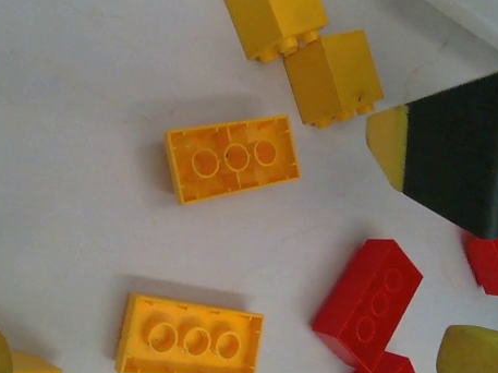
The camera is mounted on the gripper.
If the camera image were flipped horizontally, on which side of the red lego at (356,322) would the yellow lego at (177,340) appear, left or right? Format: JSON Answer: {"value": "right"}
If only the left half of the picture were blacked out, would the red lego at (356,322) be mostly blacked out too? Format: JSON Answer: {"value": "no"}
Tapping the yellow cube at (331,73) on its left side as the camera sees it: will that move the yellow cube at (331,73) away from the yellow lego at (177,340)? Format: JSON Answer: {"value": "yes"}
